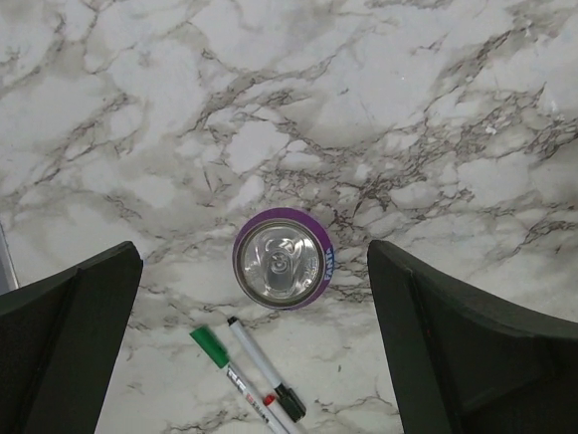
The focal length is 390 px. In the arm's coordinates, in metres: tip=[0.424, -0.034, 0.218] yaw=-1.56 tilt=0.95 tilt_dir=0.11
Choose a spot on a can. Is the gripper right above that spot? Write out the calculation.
Can: pixel (283, 249)
Where the gripper would land: (277, 240)
Error right in the image ≈ 0.004 m
Error up in the image ≈ -0.005 m
Image right, in the arm's axes = (cos(yaw), sin(yaw)) = (cos(-1.56), sin(-1.56)) = (0.011, -1.000)
Image up, in the arm's axes = (-sin(yaw), cos(yaw)) = (1.000, 0.011)
Move = error right × image right + error up × image up = 0.004 × (0.011, -1.000) + (-0.005) × (1.000, 0.011) = (-0.005, -0.004) m
New position = tip + move = (0.424, -0.034) + (-0.005, -0.004) = (0.419, -0.038) m
Distance to move = √((-0.005)² + (-0.004)²) = 0.006 m
Lined up (within 0.02 m)? 0.006 < 0.02, so yes
